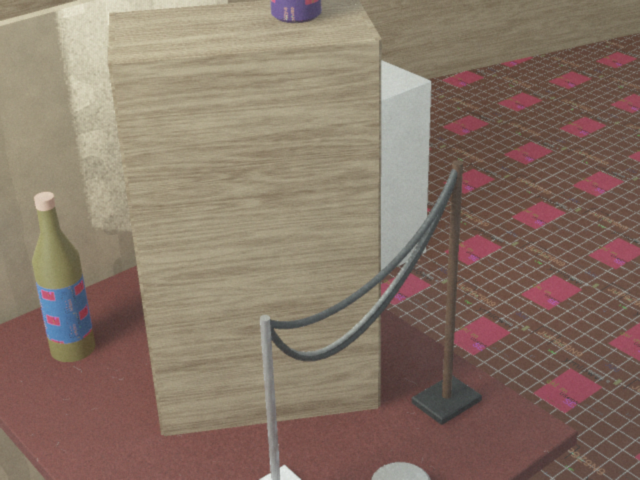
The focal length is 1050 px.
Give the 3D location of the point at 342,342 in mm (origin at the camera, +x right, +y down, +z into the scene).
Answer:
(31, 140, 1439)

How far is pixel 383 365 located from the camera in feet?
5.75

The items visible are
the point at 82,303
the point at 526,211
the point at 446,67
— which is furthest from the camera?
the point at 446,67

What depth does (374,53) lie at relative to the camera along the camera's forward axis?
134.4 centimetres

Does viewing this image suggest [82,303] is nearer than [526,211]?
Yes

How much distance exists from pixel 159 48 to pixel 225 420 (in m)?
0.60

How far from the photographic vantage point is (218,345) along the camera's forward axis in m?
1.55

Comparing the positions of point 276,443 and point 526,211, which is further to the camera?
point 526,211

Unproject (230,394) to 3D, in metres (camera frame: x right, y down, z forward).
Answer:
(-0.136, 0.235, 1.599)

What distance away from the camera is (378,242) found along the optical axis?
1497 mm

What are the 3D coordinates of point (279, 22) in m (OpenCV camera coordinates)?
(-0.054, -0.290, 1.403)

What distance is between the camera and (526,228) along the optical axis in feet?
10.93

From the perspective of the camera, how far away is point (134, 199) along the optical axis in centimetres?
139.8

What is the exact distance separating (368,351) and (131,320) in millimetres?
497

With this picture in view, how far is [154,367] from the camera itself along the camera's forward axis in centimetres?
154.9

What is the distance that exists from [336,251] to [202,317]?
216 millimetres

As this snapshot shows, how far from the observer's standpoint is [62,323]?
1739mm

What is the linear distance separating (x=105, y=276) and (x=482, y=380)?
0.76 metres

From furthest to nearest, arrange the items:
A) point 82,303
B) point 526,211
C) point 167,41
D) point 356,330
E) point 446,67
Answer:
1. point 446,67
2. point 526,211
3. point 82,303
4. point 356,330
5. point 167,41

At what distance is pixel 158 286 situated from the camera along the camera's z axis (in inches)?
58.12

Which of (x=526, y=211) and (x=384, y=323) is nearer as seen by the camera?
(x=384, y=323)

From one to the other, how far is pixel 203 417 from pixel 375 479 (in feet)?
0.97

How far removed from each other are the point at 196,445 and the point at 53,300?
0.34 m
